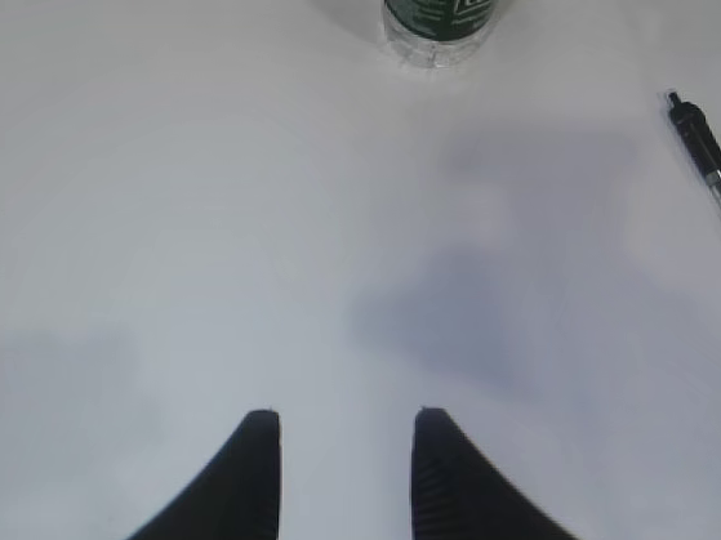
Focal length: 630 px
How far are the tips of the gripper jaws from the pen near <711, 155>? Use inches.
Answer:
12.6in
